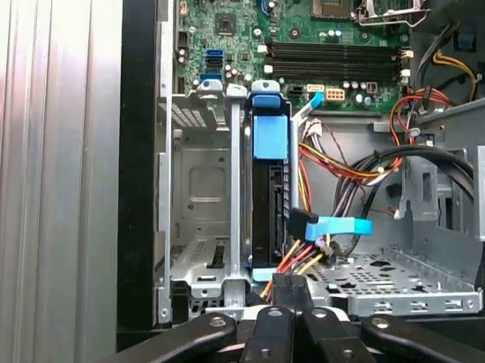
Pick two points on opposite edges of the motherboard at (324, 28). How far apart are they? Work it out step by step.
Physical size ≈ 24.1 cm
Endpoints: (178, 28), (409, 28)
Apparent size = 409 − 178 = 231 px
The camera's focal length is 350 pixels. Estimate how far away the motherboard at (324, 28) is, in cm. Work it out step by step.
Depth = focal length × physical size ÷ apparent size = 350 × 24.1 ÷ 231 = 36.5 cm
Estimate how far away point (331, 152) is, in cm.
37.0
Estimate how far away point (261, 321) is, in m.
0.112
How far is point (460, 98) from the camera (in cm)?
38.1
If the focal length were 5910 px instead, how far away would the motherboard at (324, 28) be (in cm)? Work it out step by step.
Depth = focal length × physical size ÷ apparent size = 5910 × 24.1 ÷ 231 = 616.6 cm
